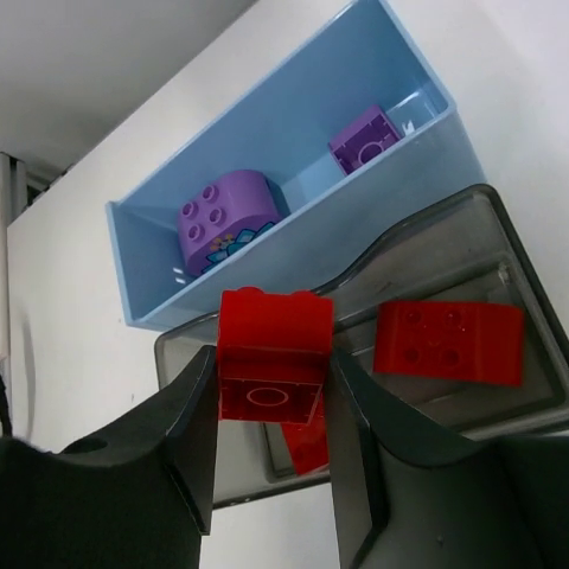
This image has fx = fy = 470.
1. Determine the physical width of the red lego at (451, 340).
approx. 3.0 cm
2. In the real world, how long is the red lego at (451, 340)?
approx. 5.8 cm
3. What is the true 3D distance from the red lego at (451, 340) to the purple lego at (234, 210)?
approx. 12.4 cm
